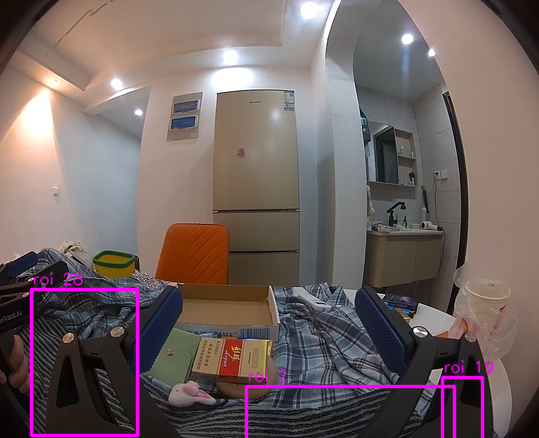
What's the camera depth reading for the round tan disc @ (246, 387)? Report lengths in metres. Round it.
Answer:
0.2 meters
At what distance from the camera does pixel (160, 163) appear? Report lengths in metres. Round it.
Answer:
1.7 meters
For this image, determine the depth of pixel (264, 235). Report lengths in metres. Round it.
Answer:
1.2 meters
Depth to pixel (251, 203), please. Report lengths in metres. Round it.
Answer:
1.2 meters
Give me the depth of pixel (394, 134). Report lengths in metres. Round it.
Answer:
1.6 meters
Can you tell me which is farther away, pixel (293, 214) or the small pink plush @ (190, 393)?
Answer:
pixel (293, 214)
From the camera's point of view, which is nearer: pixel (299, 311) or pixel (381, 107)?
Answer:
pixel (299, 311)
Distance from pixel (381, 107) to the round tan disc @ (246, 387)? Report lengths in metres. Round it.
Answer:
2.4 meters
